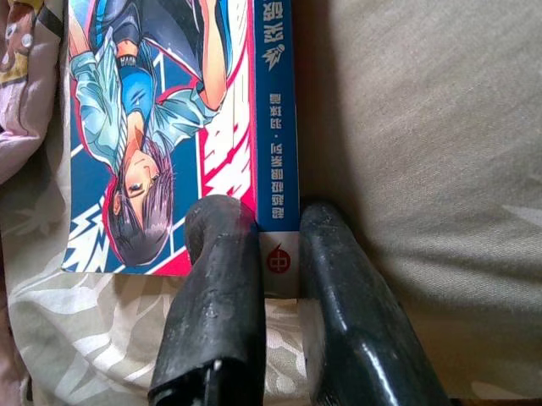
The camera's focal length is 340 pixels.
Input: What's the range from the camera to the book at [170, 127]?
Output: Depth: 143 millimeters.
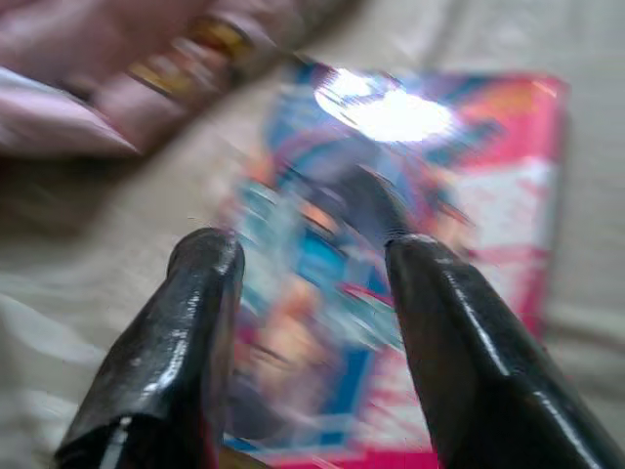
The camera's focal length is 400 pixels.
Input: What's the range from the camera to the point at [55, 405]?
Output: Depth: 196 millimeters.
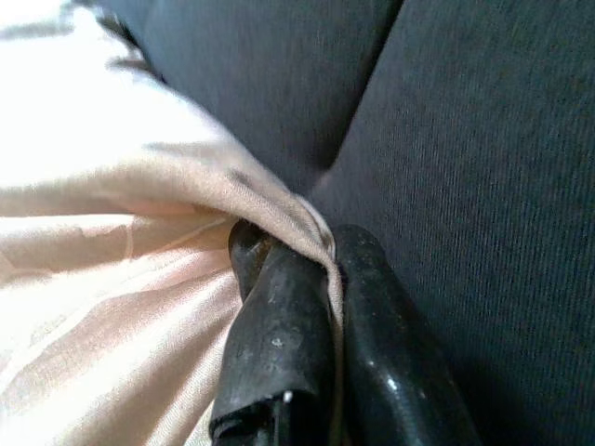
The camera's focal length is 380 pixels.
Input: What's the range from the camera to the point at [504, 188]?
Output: Depth: 130 millimeters.
